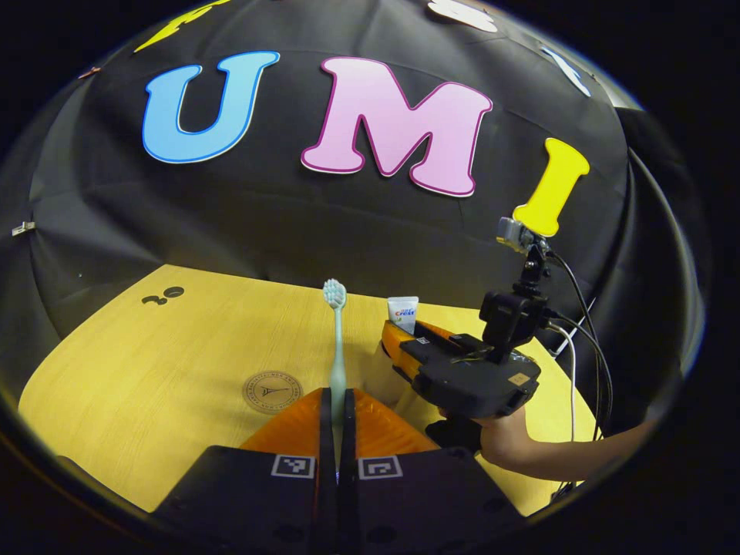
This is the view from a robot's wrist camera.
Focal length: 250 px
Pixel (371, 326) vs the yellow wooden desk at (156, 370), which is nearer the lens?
The yellow wooden desk at (156, 370), it seems.

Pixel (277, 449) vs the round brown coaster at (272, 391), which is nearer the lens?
Pixel (277, 449), it seems.

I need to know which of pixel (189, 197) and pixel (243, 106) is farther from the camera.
I think pixel (189, 197).

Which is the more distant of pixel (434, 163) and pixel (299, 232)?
Pixel (299, 232), it's more distant.

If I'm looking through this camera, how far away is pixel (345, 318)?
Its depth is about 0.524 m.

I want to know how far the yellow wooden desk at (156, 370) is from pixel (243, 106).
0.556 m or so.

